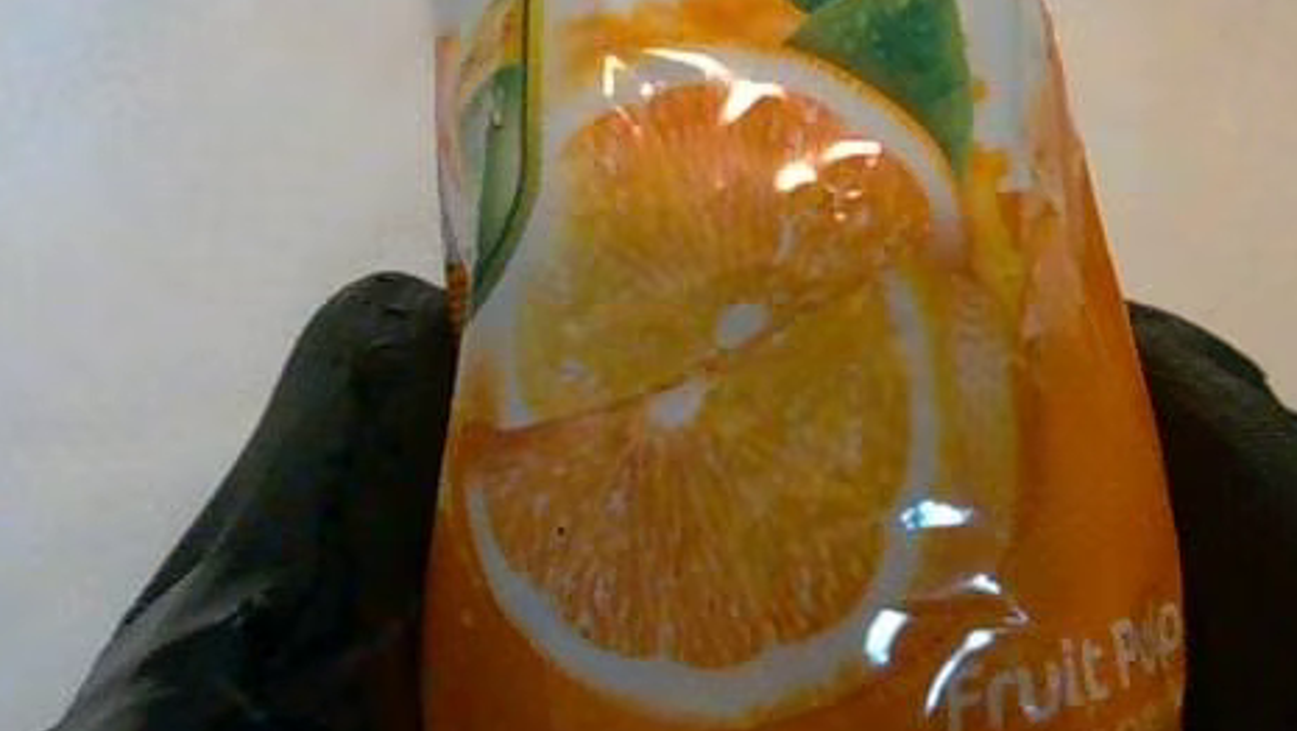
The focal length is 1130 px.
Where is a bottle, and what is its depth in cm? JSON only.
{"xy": [804, 629], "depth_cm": 6.0}
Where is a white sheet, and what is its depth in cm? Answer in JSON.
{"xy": [110, 65], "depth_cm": 13.2}
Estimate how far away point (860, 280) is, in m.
0.06
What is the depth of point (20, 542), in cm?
12.0
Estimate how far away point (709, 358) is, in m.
0.06
